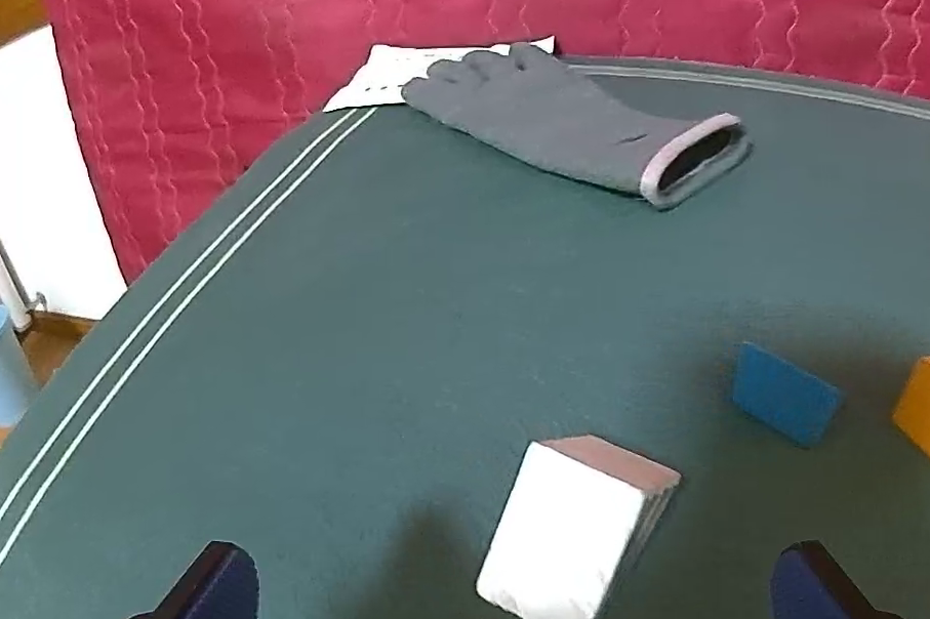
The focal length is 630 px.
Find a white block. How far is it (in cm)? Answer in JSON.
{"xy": [567, 545], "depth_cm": 13.6}
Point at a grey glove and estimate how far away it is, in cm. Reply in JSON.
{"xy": [577, 125], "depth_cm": 29.5}
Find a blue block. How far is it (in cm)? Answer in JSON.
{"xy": [784, 394], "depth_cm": 16.5}
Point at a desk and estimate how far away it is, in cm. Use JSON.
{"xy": [362, 310], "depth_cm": 23.0}
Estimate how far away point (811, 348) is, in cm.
19.9
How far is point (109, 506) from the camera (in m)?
0.169
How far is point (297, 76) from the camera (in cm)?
48.1
